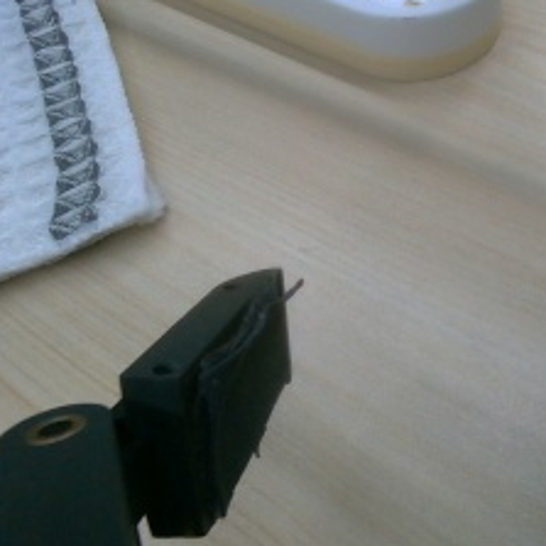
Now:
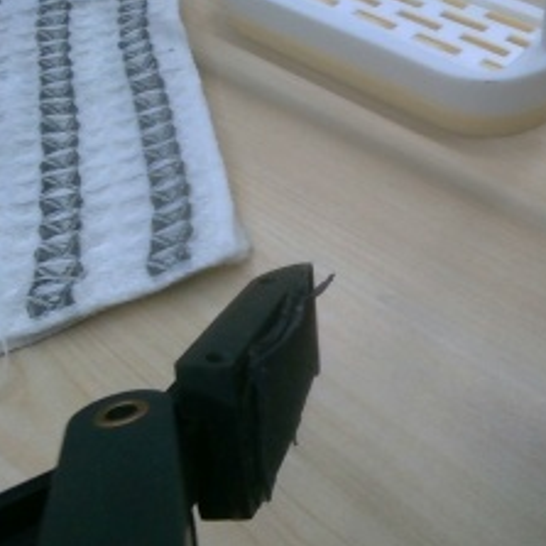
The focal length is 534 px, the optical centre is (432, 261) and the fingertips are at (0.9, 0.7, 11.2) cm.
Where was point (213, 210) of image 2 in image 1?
[123, 168]
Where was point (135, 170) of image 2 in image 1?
[37, 131]
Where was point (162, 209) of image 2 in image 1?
[68, 170]
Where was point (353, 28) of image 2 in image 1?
out of view
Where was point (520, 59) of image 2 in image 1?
out of view
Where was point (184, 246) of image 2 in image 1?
[91, 206]
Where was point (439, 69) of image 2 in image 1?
[358, 10]
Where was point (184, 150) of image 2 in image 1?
[91, 108]
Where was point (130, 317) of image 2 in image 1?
[35, 284]
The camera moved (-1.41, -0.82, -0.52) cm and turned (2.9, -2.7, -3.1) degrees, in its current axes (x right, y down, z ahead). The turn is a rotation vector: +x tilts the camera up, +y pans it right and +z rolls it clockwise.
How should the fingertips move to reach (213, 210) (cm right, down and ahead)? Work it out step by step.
In image 1: (123, 168)
Lens distortion: small
Corrected for the turn = (123, 168) rotated by (-2.9, 2.7, 3.1) degrees = (163, 182)
Parallax in x = 163 − 213 = -50 px
Pixels from centre = 163 − 432 = -269 px
Depth = (focal length × move right − pixels from centre × move ahead) / parallax = (534 × (-1.41) − (-269) × (-0.52)) / (-50) = (-752.94 − 139.88) / (-50) = -892.82 / (-50) = 17.9 cm
Right of the camera = (x − centre x) × depth / focal length = (213 − 432) × 17.9 / 534 = -7.3 cm
Down from the camera = (y − centre y) × depth / focal length = (210 − 261) × 17.9 / 534 = -1.7 cm
Offset = (right, down, depth) − fingertips = (-7.3, -1.7, 17.9) − (0.9, 0.7, 11.2) = (-8.2, -2.4, 6.7) cm
Would the fingertips close on that exact spot? no
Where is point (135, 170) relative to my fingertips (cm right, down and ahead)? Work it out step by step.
In image 1: (37, 131)
Lens distortion: small
Corrected for the turn = (37, 131) rotated by (-2.9, 2.7, 3.1) degrees = (85, 143)
Parallax in x = 85 − 135 = -50 px
Pixels from centre = 85 − 432 = -347 px
Depth = (focal length × move right − pixels from centre × move ahead) / parallax = (534 × (-1.41) − (-347) × (-0.52)) / (-50) = (-752.94 − 180.44) / (-50) = -933.38 / (-50) = 18.7 cm
Right of the camera = (x − centre x) × depth / focal length = (135 − 432) × 18.7 / 534 = -10.4 cm
Down from the camera = (y − centre y) × depth / focal length = (170 − 261) × 18.7 / 534 = -3.2 cm
Offset = (right, down, depth) − fingertips = (-10.4, -3.2, 18.7) − (0.9, 0.7, 11.2) = (-11.3, -3.9, 7.5) cm
Would the fingertips close on that exact spot? no
